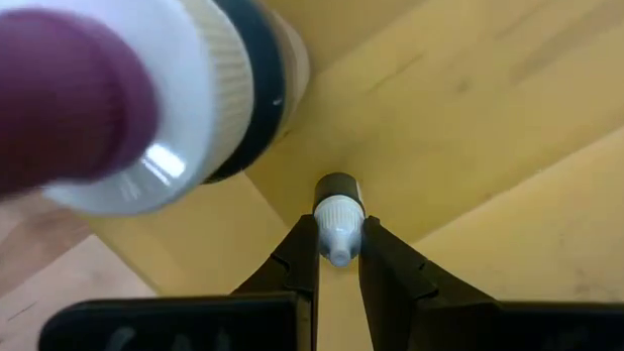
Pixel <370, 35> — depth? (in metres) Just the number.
0.12

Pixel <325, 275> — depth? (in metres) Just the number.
0.16

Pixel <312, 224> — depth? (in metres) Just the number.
0.10

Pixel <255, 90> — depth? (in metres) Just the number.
0.04

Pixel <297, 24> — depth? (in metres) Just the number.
0.12

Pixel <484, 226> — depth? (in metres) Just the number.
0.14

